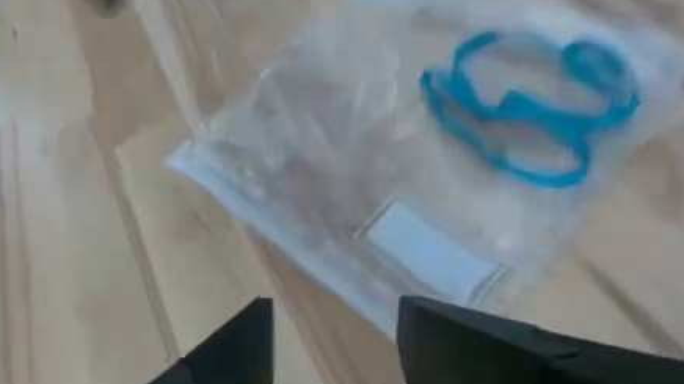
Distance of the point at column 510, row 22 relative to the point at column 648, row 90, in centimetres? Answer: Approximately 6.4 cm
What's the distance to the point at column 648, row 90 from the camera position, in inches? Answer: Approximately 8.2 in
